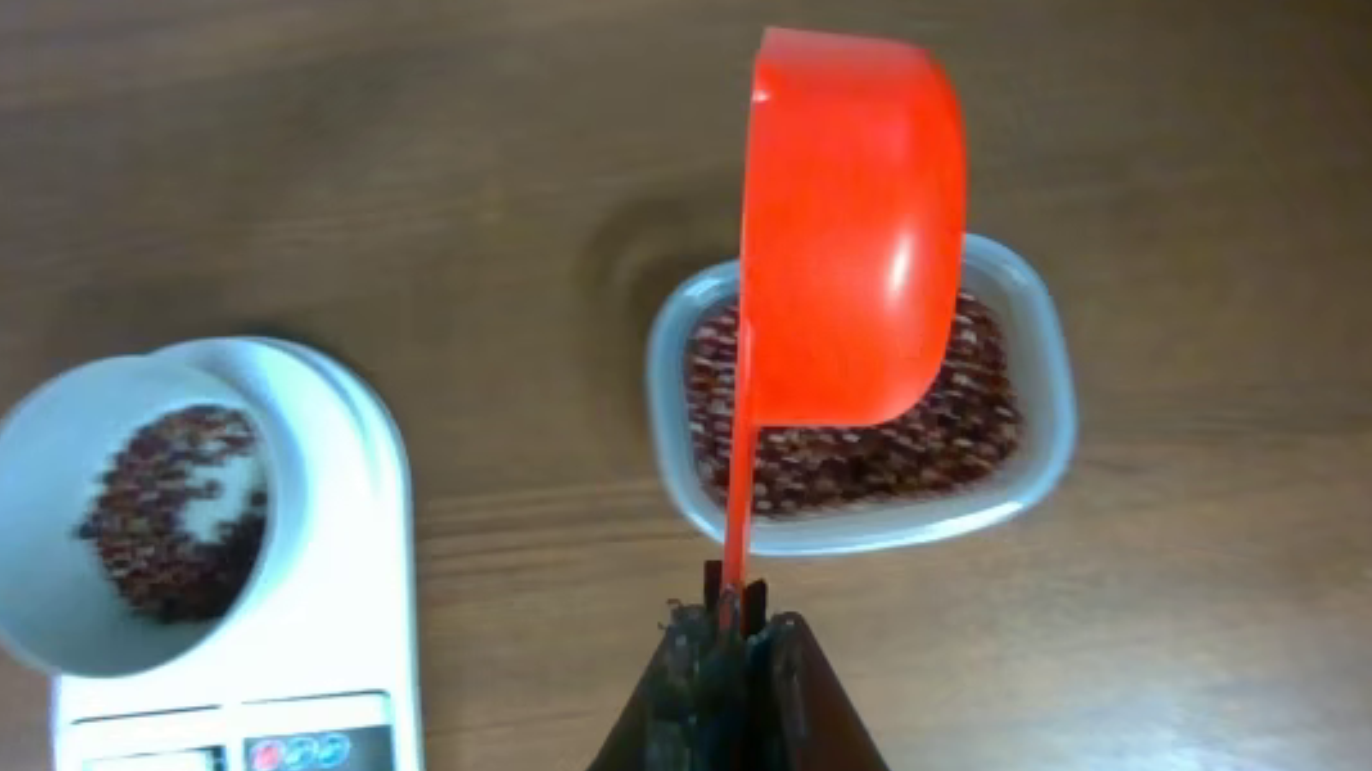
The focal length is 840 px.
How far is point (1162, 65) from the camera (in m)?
0.426
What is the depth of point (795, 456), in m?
0.351
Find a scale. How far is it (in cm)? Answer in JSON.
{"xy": [273, 720], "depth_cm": 36.0}
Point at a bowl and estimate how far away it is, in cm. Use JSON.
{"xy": [831, 530], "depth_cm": 31.8}
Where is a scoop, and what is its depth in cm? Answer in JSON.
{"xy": [854, 178], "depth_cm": 9.7}
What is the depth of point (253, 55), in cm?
43.9
